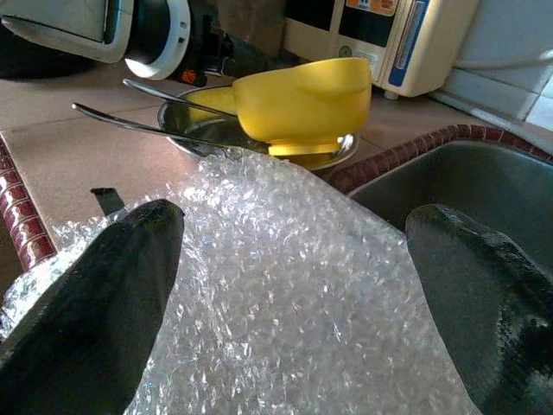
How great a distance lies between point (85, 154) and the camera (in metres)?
0.273

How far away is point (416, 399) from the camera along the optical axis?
114 millimetres

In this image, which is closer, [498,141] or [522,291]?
[522,291]

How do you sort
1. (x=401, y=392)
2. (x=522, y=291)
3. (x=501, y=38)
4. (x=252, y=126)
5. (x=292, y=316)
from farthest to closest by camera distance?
(x=501, y=38), (x=252, y=126), (x=292, y=316), (x=401, y=392), (x=522, y=291)

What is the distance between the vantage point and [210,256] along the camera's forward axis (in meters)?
0.159

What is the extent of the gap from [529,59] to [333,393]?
509mm

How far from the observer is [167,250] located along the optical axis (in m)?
0.087

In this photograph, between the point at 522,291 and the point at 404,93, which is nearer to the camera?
the point at 522,291

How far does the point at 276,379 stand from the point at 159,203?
7.3 centimetres

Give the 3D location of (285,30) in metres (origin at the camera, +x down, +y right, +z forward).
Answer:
(-0.250, 0.019, 0.503)

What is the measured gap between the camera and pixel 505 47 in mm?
449

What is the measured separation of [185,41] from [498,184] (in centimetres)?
39.8

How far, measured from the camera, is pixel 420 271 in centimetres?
9.3

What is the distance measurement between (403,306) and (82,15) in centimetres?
22.0

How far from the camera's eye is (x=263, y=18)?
465mm

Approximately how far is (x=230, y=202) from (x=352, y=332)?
0.091m

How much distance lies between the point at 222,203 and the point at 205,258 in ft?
0.126

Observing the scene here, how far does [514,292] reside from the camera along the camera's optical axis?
0.060 meters

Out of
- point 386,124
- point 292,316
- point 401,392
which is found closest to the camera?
point 401,392

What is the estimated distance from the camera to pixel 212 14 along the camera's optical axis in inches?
9.81

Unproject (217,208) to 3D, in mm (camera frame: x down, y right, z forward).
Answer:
(4, -29, 183)

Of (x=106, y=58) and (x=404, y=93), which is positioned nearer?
(x=106, y=58)

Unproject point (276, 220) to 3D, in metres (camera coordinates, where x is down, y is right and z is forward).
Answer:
(0.010, 0.002, 0.177)
